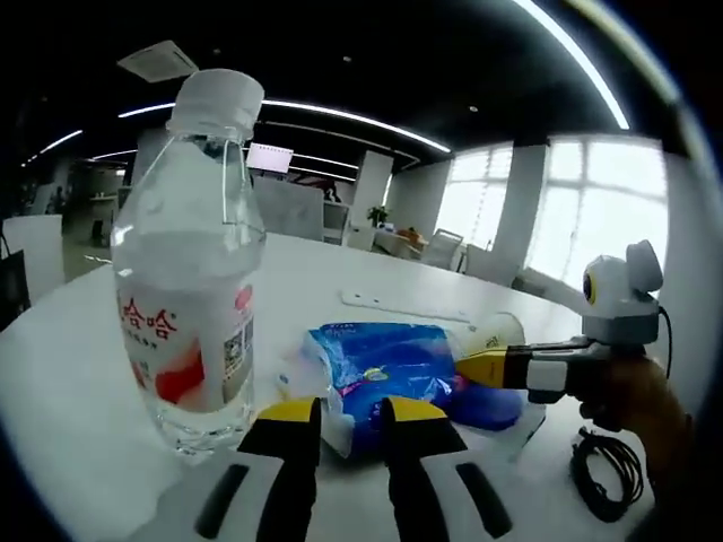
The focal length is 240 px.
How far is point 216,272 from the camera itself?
5.9 cm

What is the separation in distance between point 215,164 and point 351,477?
166 mm

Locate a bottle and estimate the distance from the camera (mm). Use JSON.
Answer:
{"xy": [186, 271], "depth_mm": 52}

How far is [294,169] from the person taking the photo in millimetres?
5148

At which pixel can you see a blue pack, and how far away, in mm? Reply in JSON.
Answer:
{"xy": [379, 373], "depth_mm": 149}

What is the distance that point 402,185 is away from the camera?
594.1cm

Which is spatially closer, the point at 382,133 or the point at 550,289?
the point at 550,289

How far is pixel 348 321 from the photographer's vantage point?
32.1 cm

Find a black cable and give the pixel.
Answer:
(604, 474)

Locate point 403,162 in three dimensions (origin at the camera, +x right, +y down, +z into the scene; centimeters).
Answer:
(120.0, -316.6, 538.5)

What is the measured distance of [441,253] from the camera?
2.531m

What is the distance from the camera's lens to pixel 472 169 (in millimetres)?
3471

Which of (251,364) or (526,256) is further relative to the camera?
(526,256)

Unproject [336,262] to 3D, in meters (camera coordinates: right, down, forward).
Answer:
(-0.055, -0.067, 0.644)

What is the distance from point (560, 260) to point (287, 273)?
8.573 ft

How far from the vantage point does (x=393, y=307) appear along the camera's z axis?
415 millimetres

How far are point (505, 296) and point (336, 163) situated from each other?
18.368ft

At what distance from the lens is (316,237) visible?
138.5 cm

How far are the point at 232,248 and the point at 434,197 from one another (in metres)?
5.120

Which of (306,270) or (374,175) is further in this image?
(374,175)
